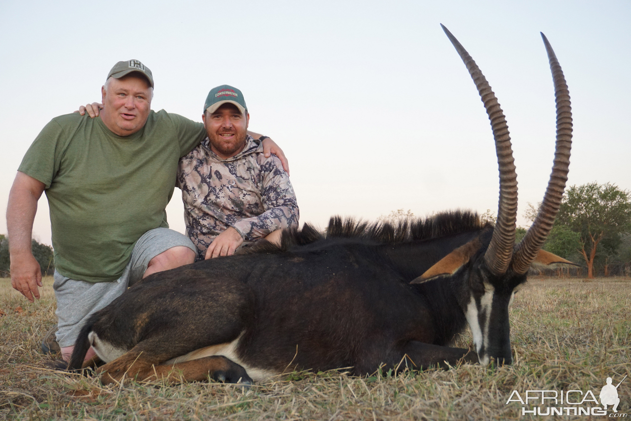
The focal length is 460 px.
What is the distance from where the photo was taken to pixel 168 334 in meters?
3.74

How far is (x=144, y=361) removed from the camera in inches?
142

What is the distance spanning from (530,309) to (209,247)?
17.0 feet

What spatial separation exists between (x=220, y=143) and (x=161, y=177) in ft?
2.78

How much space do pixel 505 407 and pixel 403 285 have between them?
1.57 m

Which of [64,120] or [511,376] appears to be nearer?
[511,376]

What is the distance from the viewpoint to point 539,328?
5.30 meters

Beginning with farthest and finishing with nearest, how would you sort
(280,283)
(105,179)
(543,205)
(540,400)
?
1. (105,179)
2. (280,283)
3. (543,205)
4. (540,400)

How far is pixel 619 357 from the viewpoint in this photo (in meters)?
3.62

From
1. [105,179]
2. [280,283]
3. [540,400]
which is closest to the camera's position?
[540,400]

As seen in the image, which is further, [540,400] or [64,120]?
[64,120]

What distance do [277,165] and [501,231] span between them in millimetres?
3136

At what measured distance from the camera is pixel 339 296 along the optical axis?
3.98m

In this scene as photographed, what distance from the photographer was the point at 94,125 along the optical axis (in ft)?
17.7

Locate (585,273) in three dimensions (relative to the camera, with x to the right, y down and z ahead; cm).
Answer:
(1945, 456, 3319)

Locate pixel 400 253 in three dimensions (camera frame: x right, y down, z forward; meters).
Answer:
(0.82, 0.41, 4.46)

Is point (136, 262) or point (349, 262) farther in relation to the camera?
point (136, 262)

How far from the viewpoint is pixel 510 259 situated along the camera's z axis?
3.53m

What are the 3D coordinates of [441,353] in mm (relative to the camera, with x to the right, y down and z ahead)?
(1006, 1138, 3674)

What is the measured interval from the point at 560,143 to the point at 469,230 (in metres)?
1.40

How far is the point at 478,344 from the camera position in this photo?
3574 millimetres

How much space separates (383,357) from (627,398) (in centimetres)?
164

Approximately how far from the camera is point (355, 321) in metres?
3.88
